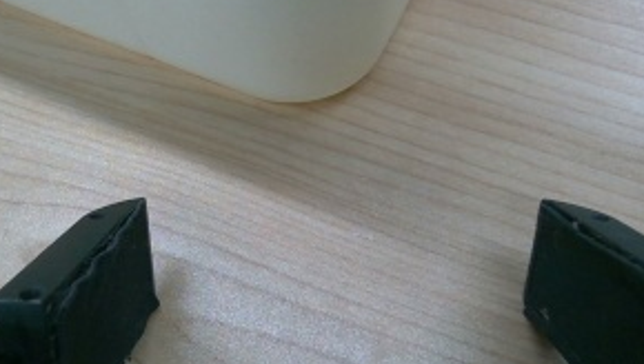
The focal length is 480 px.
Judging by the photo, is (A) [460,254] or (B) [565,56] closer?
(A) [460,254]

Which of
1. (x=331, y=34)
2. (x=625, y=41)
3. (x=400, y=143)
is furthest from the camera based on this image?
(x=625, y=41)

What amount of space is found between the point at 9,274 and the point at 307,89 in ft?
0.258

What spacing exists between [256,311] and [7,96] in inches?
3.55

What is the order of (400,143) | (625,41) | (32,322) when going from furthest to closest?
(625,41) → (400,143) → (32,322)

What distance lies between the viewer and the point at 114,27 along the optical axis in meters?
0.121

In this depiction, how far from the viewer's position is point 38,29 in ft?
0.451

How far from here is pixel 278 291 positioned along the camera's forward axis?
10.1 cm

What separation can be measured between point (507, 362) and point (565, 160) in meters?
0.053

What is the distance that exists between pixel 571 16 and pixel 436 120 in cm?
5.9

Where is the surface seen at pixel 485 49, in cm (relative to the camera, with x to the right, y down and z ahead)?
(4.6, -3.7, 13.9)

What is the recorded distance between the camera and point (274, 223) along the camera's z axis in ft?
0.359

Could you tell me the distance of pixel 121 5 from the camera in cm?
11.2

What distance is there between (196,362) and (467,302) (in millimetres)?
57

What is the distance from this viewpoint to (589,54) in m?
0.139

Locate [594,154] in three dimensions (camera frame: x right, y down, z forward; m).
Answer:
(0.067, -0.007, 0.123)

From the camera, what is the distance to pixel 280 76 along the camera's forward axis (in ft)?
0.372

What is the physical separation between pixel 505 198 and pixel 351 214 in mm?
36

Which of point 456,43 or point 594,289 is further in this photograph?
point 456,43

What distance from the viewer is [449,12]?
14.7 cm

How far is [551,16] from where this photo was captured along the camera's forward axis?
0.147 metres

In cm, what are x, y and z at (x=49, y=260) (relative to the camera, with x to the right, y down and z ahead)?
(-3.8, 1.1, 6.6)

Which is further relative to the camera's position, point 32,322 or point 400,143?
point 400,143
